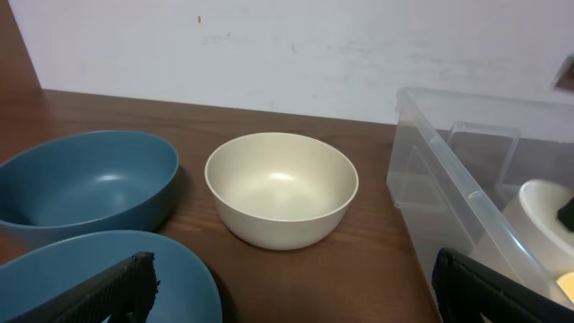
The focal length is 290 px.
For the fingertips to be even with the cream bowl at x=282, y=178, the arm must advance 27 centimetres.
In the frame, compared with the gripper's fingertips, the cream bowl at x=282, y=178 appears higher.
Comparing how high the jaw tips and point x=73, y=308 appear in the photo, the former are higher.
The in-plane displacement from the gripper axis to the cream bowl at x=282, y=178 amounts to 1 centimetre to the left and 12 centimetres down.
